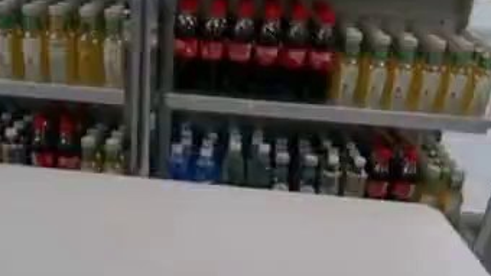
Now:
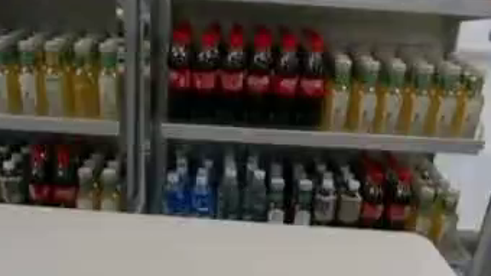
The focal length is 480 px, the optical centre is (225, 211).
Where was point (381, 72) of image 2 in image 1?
[392, 47]
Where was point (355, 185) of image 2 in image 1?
[361, 162]
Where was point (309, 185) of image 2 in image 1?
[315, 161]
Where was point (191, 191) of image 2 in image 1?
[195, 163]
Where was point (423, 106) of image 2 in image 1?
[433, 82]
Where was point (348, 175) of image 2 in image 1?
[354, 151]
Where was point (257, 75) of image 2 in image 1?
[265, 46]
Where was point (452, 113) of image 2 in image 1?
[463, 90]
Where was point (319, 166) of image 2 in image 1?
[325, 142]
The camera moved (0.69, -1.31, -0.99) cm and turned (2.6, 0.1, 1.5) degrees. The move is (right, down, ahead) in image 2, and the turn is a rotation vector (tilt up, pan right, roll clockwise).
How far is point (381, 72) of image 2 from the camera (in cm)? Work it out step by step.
Match in image 1: (392, 47)
Lens distortion: small
With the camera's turn undone = (392, 47) rotated by (-2.6, -0.1, -1.5) degrees = (385, 67)
Parallax in y = 67 − 72 = -5 px, too small to triangulate
Estimated depth ≈ 126.9 cm
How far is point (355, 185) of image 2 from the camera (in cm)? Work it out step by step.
Match in image 1: (361, 162)
Lens distortion: small
With the camera's turn undone = (361, 162) rotated by (-2.6, -0.1, -1.5) degrees = (359, 180)
Parallax in y = 180 − 185 = -5 px, too small to triangulate
Estimated depth ≈ 136.2 cm
